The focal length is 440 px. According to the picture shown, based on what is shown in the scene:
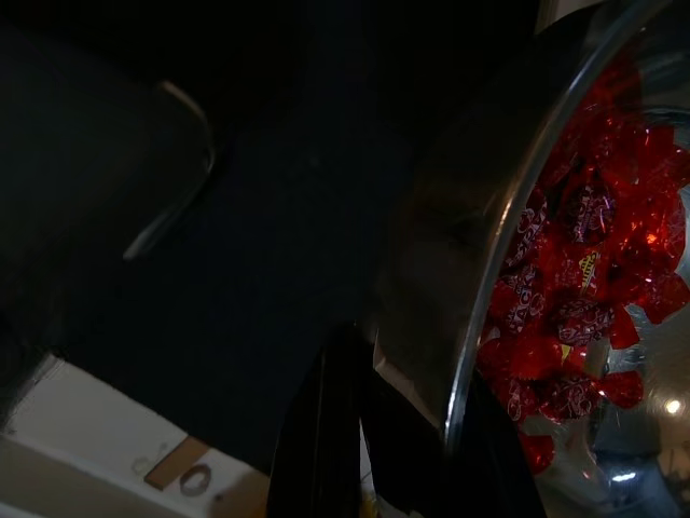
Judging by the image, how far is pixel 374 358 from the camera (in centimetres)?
7.8

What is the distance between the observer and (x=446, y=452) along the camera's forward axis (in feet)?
0.211

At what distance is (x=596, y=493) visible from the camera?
175 millimetres

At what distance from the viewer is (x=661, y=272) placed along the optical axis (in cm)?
15.3

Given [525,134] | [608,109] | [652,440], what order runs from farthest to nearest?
[652,440], [608,109], [525,134]

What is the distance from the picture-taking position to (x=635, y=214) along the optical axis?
143 mm

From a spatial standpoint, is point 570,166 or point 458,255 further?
point 570,166

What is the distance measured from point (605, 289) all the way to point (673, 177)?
0.044m

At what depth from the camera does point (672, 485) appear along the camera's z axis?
0.188 meters

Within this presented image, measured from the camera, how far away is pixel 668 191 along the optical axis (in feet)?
0.483

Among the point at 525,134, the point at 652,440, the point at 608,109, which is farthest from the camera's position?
the point at 652,440

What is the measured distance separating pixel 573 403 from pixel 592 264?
51 millimetres

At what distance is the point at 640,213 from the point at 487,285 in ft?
0.375

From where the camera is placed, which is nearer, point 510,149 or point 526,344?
point 510,149

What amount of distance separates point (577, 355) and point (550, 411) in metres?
0.022

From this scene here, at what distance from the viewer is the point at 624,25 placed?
0.064m

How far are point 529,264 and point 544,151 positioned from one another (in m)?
0.080

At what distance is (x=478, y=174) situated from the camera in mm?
68

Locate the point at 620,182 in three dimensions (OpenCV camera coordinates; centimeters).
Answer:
(8.8, -2.3, 13.9)

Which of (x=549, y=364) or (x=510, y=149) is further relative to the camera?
(x=549, y=364)

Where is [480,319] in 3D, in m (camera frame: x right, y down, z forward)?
(0.019, 0.009, 0.062)

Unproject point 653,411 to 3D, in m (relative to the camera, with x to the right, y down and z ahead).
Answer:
(0.125, 0.064, 0.177)

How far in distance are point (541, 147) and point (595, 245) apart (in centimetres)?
9.5
